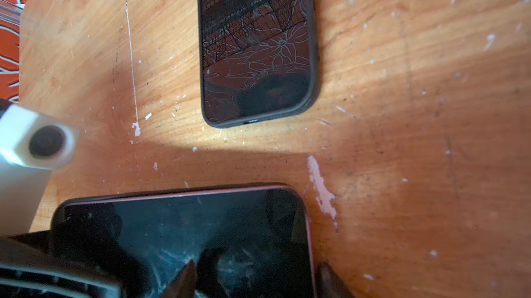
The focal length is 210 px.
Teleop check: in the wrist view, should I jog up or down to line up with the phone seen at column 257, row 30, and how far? A correction of 3.7 inches up.
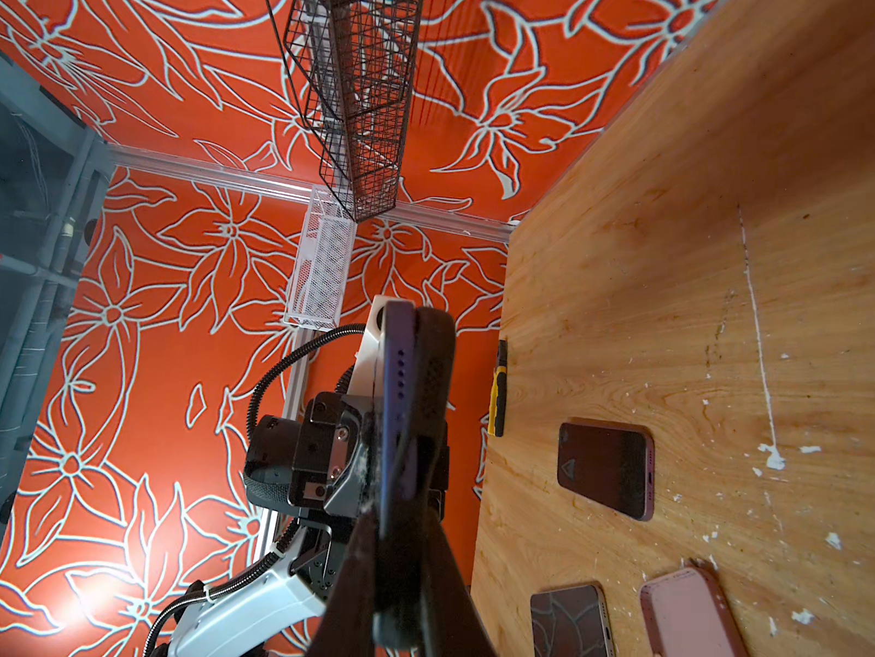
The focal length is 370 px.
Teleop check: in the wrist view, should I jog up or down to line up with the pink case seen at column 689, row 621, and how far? A correction of 8.3 inches down.
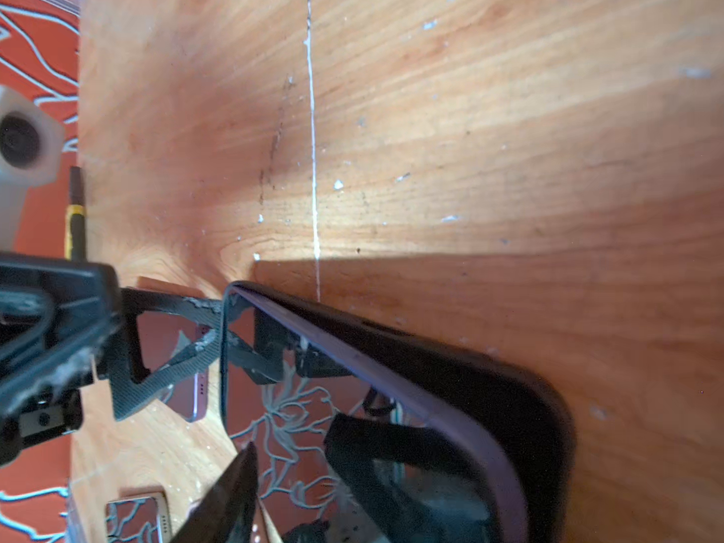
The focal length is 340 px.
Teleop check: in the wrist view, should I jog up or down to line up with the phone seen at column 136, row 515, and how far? A correction of 8.0 inches down.
